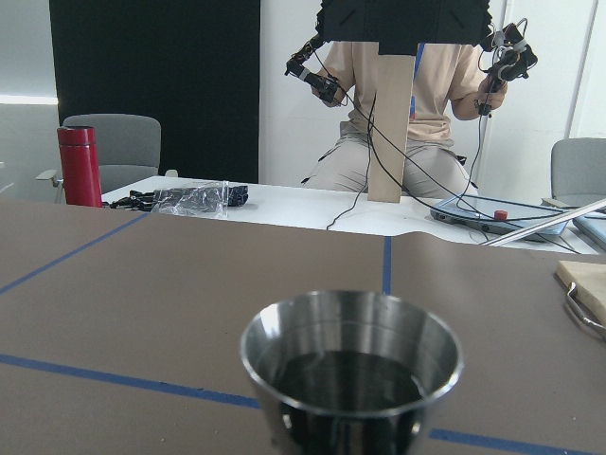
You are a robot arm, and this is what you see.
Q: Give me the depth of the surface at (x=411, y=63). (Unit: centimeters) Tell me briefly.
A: Looks like 115.7 centimetres.
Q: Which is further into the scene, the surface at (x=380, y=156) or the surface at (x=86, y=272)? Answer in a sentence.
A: I think the surface at (x=380, y=156).
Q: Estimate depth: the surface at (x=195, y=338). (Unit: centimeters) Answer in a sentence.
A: It's about 39.6 centimetres away.
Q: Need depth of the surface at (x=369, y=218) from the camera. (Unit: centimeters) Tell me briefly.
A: Close to 111.8 centimetres.
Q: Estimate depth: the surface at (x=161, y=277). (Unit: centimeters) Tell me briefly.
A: Roughly 51.4 centimetres from the viewpoint.
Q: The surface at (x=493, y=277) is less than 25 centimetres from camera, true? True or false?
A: false
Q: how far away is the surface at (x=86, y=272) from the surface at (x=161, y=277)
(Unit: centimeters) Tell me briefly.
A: Best guess: 9.0 centimetres.
